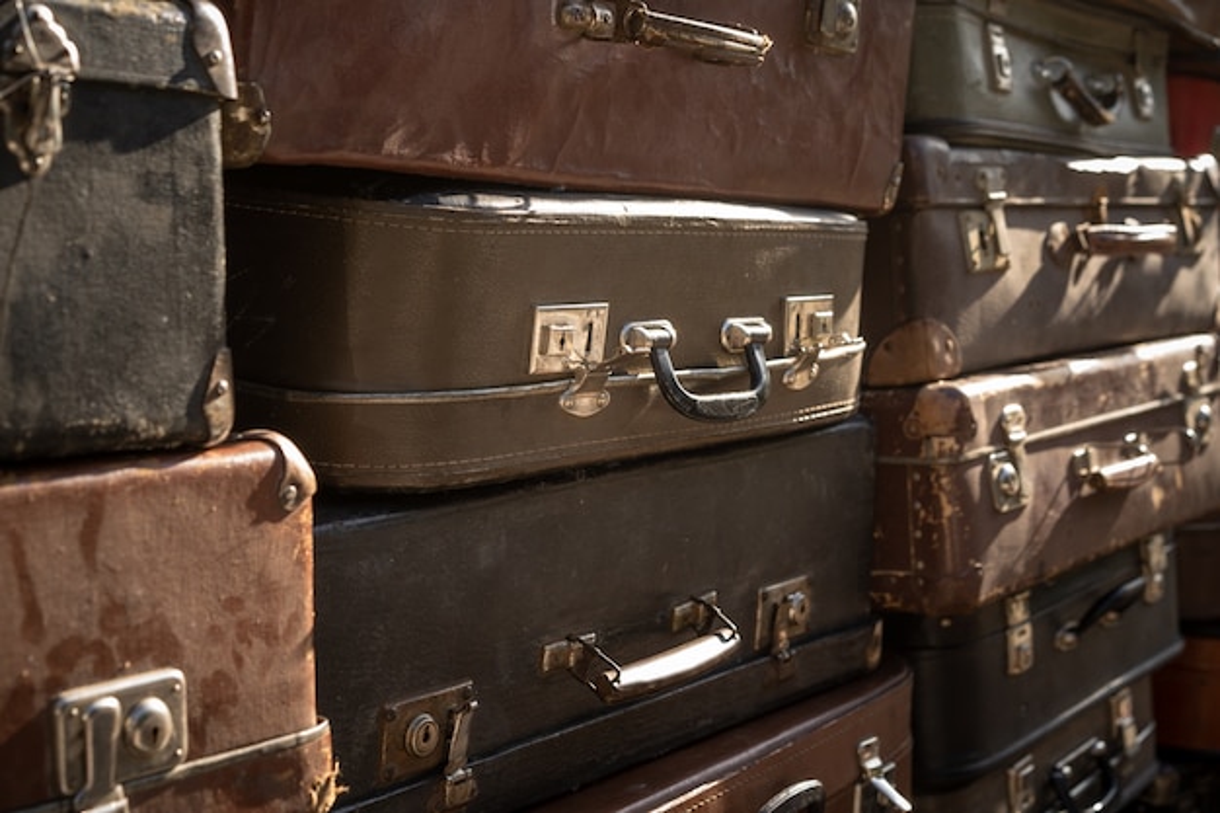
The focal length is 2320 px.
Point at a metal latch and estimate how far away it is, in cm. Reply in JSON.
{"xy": [1010, 463], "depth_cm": 223.9}
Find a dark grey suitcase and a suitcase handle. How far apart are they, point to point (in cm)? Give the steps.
Dark grey suitcase: pixel (531, 326), depth ≈ 173.1 cm
Suitcase handle: pixel (714, 402), depth ≈ 182.0 cm
Gap in the image plane ≈ 15.2 cm
Depth gap = 182.0 - 173.1 = 8.9 cm
Straight-line distance = √(gap in the image plane² + depth gap²) = √(15.2² + 8.9²) = 17.6 cm
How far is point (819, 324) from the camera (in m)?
2.015
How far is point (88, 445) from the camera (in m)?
1.455
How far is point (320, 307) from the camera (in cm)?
165.5
